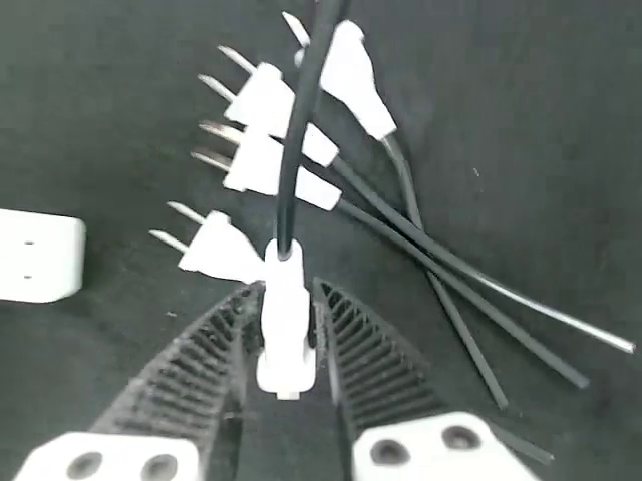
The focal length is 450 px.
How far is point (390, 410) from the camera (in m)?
0.09
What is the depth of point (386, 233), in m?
0.18
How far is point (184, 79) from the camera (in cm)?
16.5
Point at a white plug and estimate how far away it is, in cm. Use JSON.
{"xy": [283, 336], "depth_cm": 12.0}
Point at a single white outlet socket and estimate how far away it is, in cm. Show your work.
Location: (35, 256)
Opposite edges: (37, 303), (43, 214)
Span in pixels = √((43 - 37)² + (303 - 214)²) = 89 px
Real span ≈ 3.2 cm
Distance from the camera = focal length × real span / span in pixels = 450 × 3.2 / 89 = 16.2 cm
